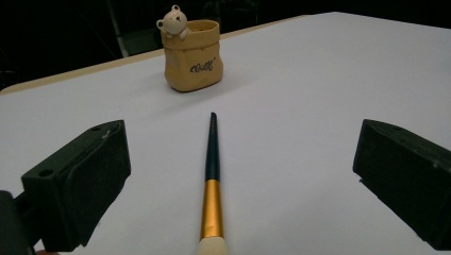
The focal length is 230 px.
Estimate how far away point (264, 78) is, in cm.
34.3
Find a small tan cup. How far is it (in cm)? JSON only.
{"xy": [195, 67], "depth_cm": 30.0}
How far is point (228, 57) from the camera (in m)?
0.415
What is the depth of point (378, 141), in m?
0.082
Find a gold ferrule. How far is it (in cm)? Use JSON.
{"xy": [212, 230], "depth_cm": 15.0}
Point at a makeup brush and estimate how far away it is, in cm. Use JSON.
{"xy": [212, 243], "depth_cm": 14.3}
